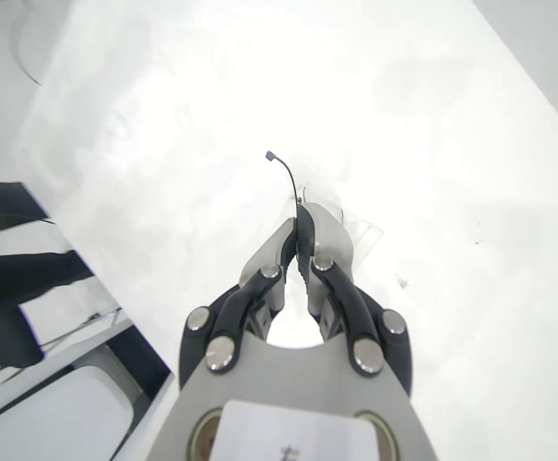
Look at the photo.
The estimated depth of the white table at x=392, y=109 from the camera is 18.6 centimeters.
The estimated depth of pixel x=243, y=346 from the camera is 6.1 centimeters.
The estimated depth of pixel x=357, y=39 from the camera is 18.3 centimeters.
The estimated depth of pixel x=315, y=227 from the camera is 10.4 centimeters.
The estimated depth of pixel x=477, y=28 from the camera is 16.1 centimeters.
